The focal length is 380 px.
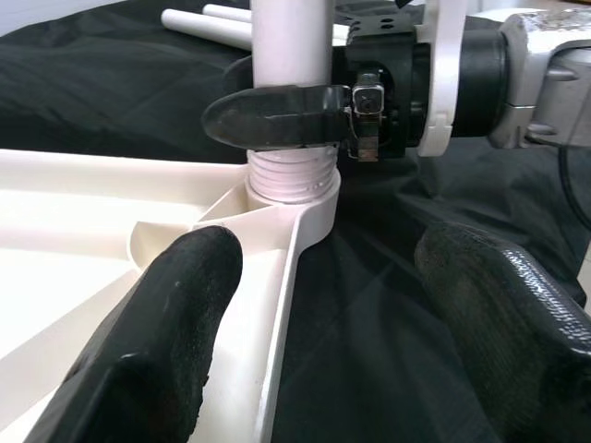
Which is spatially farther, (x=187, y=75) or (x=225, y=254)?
(x=187, y=75)

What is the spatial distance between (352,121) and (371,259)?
0.096 metres

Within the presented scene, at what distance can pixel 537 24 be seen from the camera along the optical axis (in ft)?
0.477

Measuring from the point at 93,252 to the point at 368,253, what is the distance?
0.155 m

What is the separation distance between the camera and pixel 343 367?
179 millimetres

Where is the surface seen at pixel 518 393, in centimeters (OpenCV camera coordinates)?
(3.7, 2.9, 6.2)

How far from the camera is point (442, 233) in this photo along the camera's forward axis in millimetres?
89

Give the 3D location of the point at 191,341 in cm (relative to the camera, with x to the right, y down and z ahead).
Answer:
(-1.9, 2.1, 6.6)

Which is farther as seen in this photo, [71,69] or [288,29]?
[71,69]

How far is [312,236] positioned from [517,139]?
112 mm

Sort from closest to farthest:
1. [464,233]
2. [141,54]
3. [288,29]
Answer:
[464,233] < [288,29] < [141,54]

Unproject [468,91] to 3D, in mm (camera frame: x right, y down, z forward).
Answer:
(70, -53, 154)

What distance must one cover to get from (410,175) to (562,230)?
0.100 m

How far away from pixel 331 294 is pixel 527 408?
0.148m

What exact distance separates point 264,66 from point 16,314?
16.4cm

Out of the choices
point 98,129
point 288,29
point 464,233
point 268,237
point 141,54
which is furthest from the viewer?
point 141,54

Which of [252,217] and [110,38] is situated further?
[110,38]

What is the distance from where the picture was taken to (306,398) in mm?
168

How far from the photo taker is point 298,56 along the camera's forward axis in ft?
0.510

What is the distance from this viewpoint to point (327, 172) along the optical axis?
19.6 centimetres

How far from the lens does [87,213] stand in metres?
0.219

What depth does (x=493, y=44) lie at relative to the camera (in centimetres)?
15.2

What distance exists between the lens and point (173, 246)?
0.083 meters
